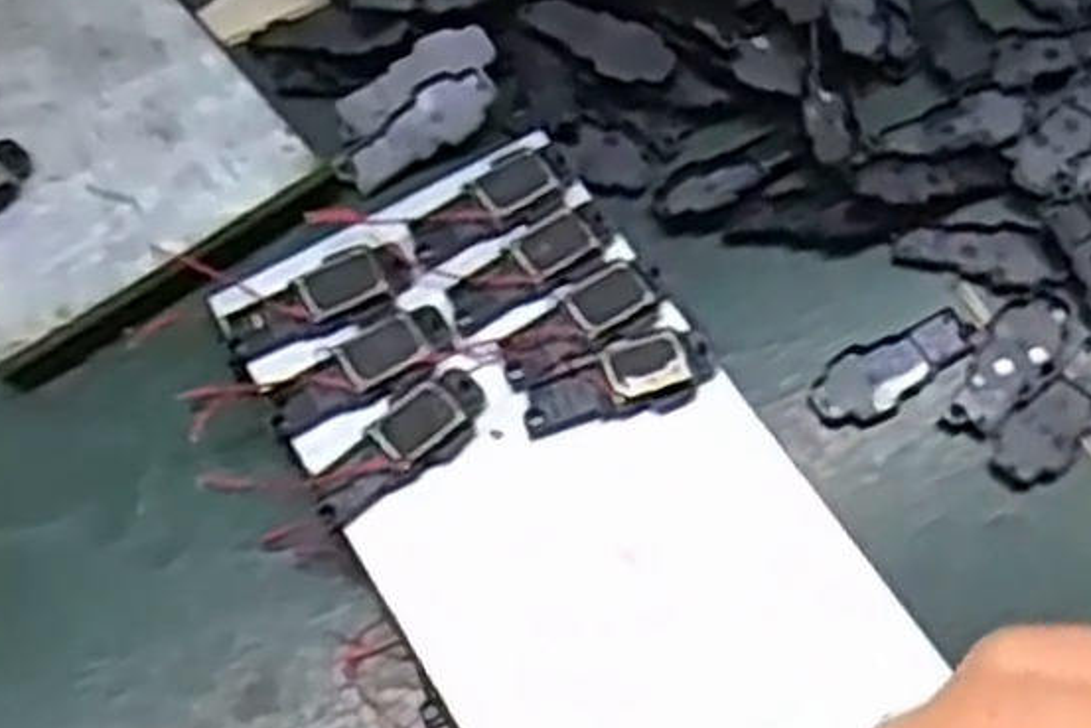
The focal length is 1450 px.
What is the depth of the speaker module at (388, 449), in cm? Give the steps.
Edge pixels: (317, 511), (483, 390)
Actual span ~ 4.0 cm
Span in the image = sqrt((483 - 317)**2 + (511 - 390)**2) = 205 px
Depth = focal length * actual span / span in the image = 1450 * 4.0 / 205 = 28.3 cm
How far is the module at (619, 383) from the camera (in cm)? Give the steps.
Edge pixels: (524, 414), (715, 368)
Actual span ~ 3.9 cm
Span in the image = sqrt((715 - 524)**2 + (414 - 368)**2) = 196 px
Depth = focal length * actual span / span in the image = 1450 * 3.9 / 196 = 28.9 cm
